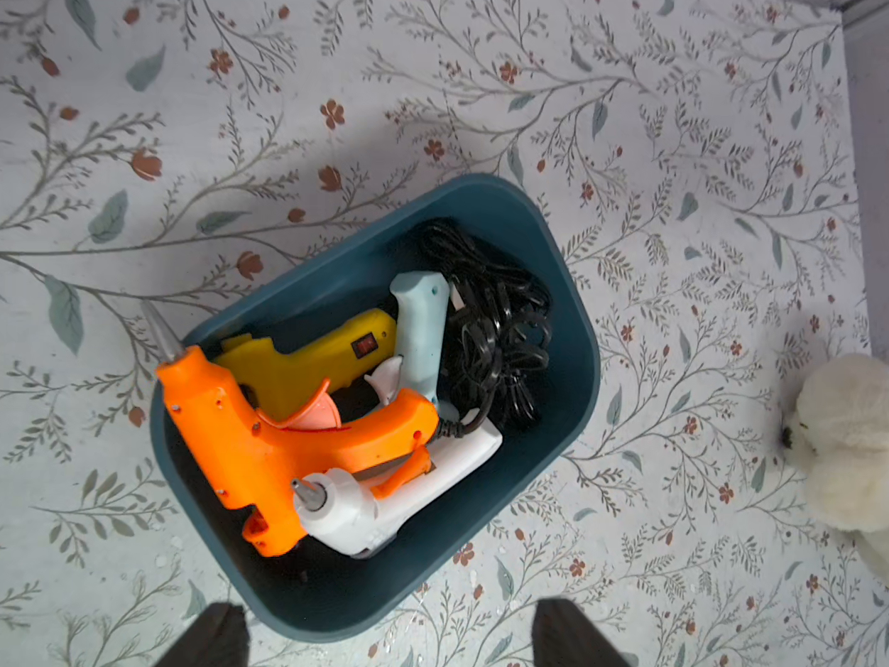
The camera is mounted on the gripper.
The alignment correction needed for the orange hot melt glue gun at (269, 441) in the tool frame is 59 mm left and 40 mm down.
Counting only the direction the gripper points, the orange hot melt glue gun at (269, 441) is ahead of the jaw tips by 112 mm.
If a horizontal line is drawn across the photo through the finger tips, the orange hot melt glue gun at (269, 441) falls above it.
